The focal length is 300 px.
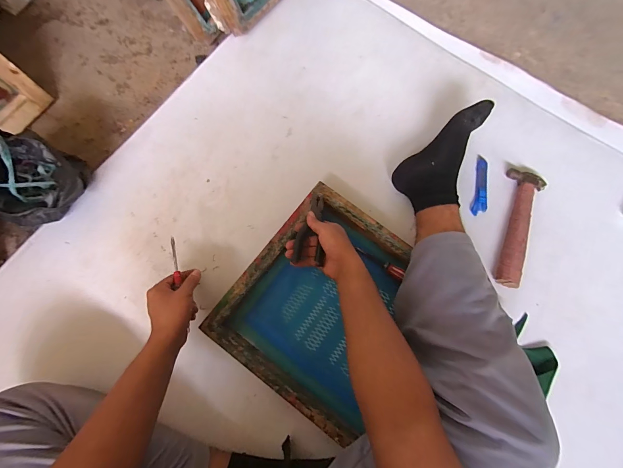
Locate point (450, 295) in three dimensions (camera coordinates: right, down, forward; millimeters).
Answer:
(218, 96, 467)

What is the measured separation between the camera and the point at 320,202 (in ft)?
1.921

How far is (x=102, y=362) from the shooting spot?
1.792 feet

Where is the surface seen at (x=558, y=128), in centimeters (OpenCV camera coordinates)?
(54.8, -23.4, 66.2)

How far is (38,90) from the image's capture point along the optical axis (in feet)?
2.130

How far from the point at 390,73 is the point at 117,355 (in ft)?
2.682

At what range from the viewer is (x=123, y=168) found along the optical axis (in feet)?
2.056

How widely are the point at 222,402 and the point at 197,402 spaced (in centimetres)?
4.6

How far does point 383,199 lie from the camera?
0.633 meters

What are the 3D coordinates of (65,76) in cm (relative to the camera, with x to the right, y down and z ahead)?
(-56.9, -36.5, 69.1)

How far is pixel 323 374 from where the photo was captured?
0.550 meters

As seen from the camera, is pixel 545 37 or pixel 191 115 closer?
pixel 191 115

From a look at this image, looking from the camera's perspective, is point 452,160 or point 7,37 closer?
point 452,160

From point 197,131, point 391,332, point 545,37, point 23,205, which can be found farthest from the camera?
point 545,37

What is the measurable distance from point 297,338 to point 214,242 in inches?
9.94

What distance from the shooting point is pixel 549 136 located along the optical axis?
662 mm

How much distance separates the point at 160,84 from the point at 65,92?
0.683 feet

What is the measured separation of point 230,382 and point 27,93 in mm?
740

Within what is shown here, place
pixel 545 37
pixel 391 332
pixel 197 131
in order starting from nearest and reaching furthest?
pixel 391 332 → pixel 197 131 → pixel 545 37

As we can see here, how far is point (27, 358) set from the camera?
538 mm

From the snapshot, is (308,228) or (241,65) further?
(241,65)

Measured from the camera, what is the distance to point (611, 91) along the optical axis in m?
0.752

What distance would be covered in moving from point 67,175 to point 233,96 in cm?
35.6
